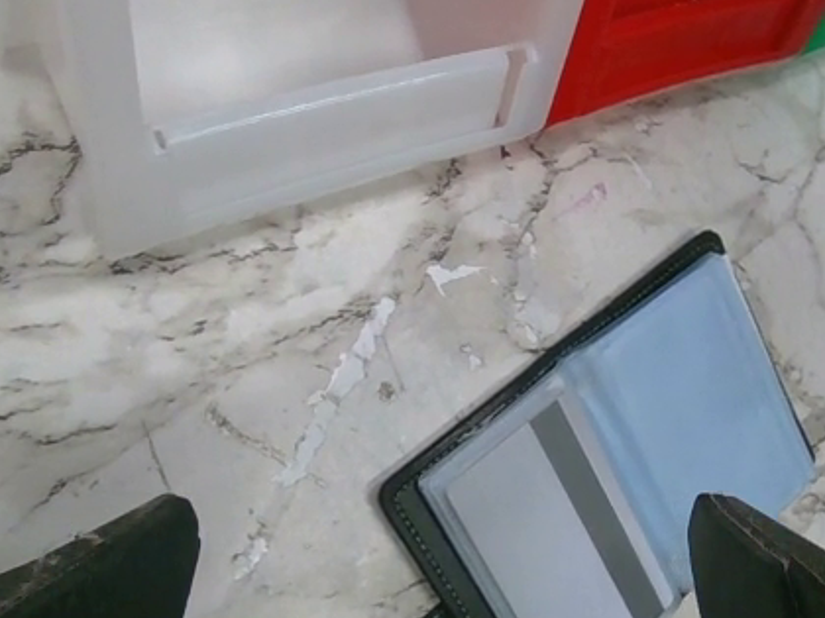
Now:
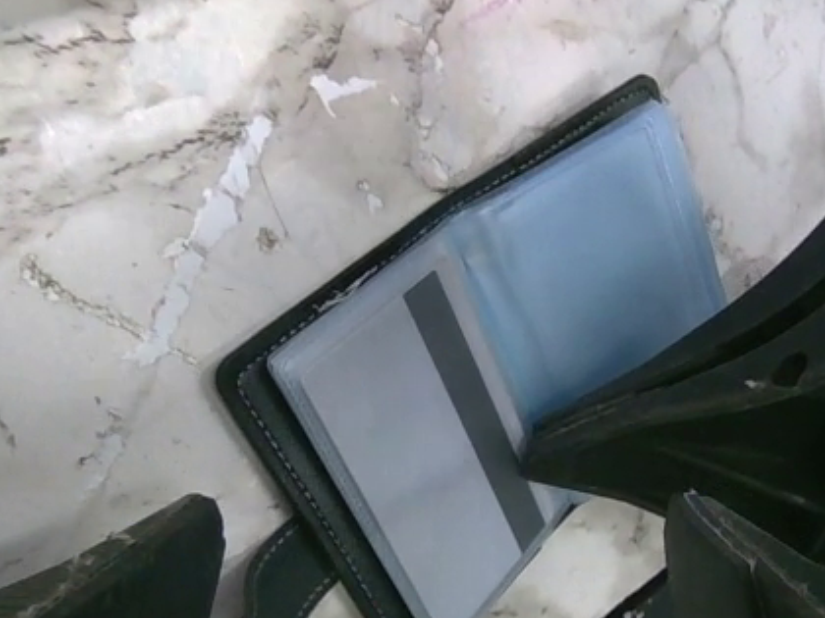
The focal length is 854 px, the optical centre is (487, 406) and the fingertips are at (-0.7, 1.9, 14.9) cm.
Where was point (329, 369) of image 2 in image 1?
[466, 486]
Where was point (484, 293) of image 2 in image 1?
[596, 419]
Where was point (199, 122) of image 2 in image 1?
[340, 304]
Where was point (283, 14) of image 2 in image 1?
[407, 222]
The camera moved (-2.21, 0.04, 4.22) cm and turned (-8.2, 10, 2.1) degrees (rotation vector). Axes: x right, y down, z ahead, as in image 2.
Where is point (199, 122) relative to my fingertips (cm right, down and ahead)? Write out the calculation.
Same point in image 1: (340, 304)
Lens distortion: small
Without the rotation = (340, 304) rotated by (8.2, -10, -2.1) degrees = (167, 177)
Parallax in y = 177 - 122 = 55 px
Pixels from centre = 177 - 406 = -229 px
Depth = (focal length · move down - pixels from centre · move ahead) / parallax = (854 · 0.04 - (-229) · 4.22) / 55 = (34.16 - (-966.38)) / 55 = 1000.54 / 55 = 18.2 cm
Right of the camera = (x - centre x) · depth / focal length = (199 - 487) · 18.2 / 854 = -6.1 cm
Down from the camera = (y - centre y) · depth / focal length = (122 - 406) · 18.2 / 854 = -6.1 cm
Offset = (right, down, depth) - fingertips = (-6.1, -6.1, 18.2) - (-0.7, 1.9, 14.9) = (-5.4, -8.0, 3.3) cm
Between the fingers? no
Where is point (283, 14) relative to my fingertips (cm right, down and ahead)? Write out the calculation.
Same point in image 1: (407, 222)
Lens distortion: small
Without the rotation = (407, 222) rotated by (8.2, -10, -2.1) degrees = (236, 86)
Parallax in y = 86 - 14 = 72 px
Pixels from centre = 86 - 406 = -320 px
Depth = (focal length · move down - pixels from centre · move ahead) / parallax = (854 · 0.04 - (-320) · 4.22) / 72 = (34.16 - (-1350.4)) / 72 = 1384.56 / 72 = 19.2 cm
Right of the camera = (x - centre x) · depth / focal length = (283 - 487) · 19.2 / 854 = -4.6 cm
Down from the camera = (y - centre y) · depth / focal length = (14 - 406) · 19.2 / 854 = -8.8 cm
Offset = (right, down, depth) - fingertips = (-4.6, -8.8, 19.2) - (-0.7, 1.9, 14.9) = (-3.9, -10.7, 4.3) cm
Between the fingers? no
